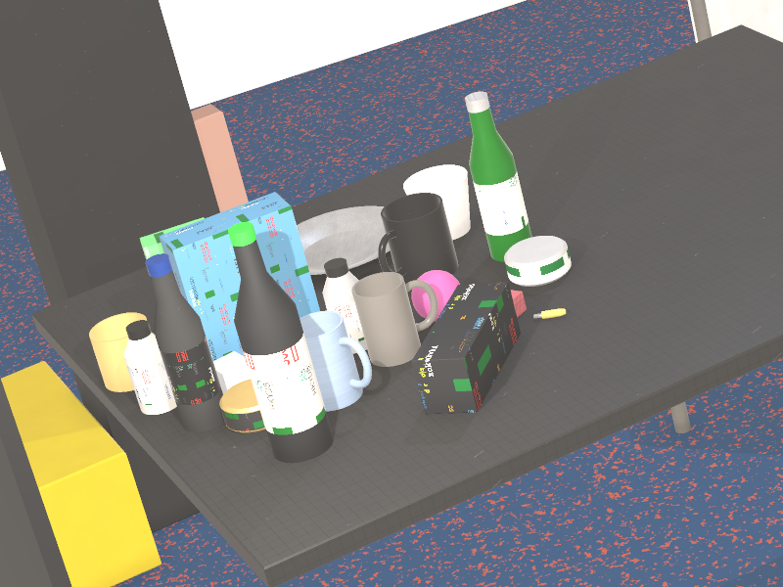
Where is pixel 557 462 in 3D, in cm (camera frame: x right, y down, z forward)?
(30.0, 30.5, 470.1)

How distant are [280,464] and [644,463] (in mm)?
1604

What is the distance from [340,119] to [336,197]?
2620 millimetres

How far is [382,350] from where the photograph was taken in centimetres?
328.7

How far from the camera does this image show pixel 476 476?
3.011 m

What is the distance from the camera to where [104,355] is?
11.120 ft

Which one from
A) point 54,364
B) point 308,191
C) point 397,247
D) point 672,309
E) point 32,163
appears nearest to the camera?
point 672,309

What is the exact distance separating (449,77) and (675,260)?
3169 millimetres

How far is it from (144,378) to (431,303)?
37.7cm

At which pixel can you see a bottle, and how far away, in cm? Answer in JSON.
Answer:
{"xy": [148, 370], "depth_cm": 329.9}

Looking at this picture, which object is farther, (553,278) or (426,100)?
(426,100)

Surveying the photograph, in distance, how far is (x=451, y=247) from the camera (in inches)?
137.25

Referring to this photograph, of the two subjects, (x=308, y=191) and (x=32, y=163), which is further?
(x=308, y=191)

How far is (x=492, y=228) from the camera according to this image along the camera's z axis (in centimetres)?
346.9

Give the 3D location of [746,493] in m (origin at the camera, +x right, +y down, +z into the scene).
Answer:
(0.609, 0.344, 4.459)

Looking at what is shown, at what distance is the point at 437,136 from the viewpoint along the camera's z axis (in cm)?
617.7

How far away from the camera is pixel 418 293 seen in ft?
10.975

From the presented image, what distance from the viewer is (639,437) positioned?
4710 mm
